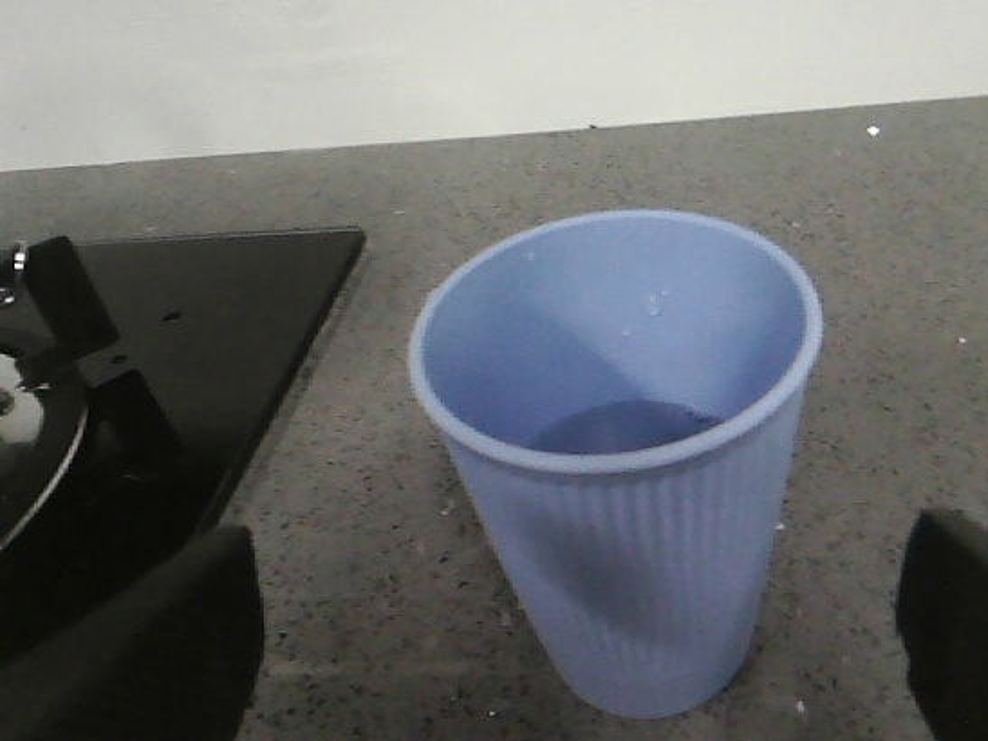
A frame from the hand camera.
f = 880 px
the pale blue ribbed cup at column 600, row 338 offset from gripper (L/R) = Right by 0.2 inches.
